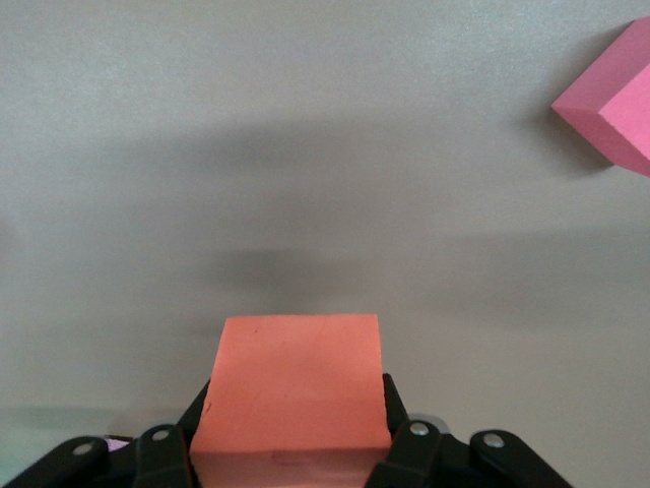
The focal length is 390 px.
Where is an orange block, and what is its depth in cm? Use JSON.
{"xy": [295, 414], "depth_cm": 12.6}
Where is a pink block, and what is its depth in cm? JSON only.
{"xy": [605, 104], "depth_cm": 18.7}
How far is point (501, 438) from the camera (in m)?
0.103
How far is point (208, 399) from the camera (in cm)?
13.3
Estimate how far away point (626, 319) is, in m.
0.289
